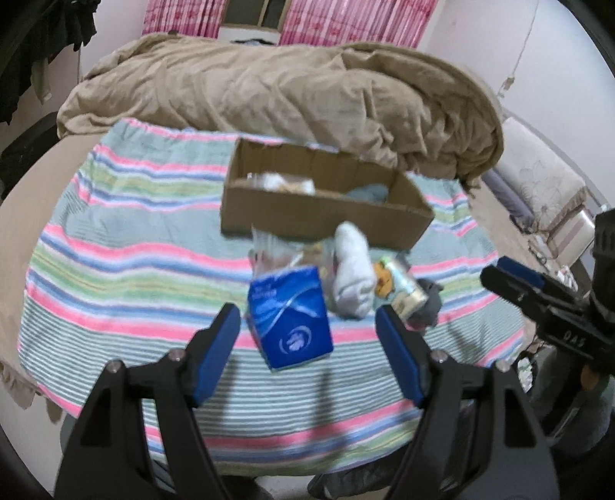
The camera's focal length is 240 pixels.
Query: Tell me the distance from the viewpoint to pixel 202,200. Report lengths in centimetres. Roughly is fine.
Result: It's about 29 centimetres away.
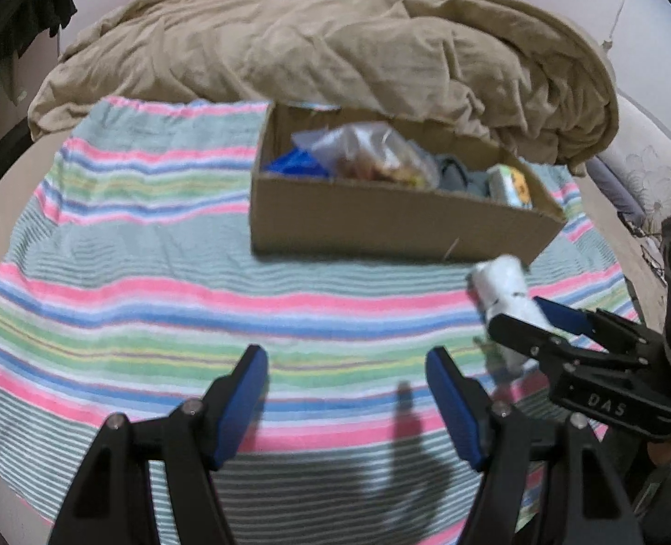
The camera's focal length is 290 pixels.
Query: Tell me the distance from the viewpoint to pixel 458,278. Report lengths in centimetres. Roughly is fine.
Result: It's about 20 centimetres away.
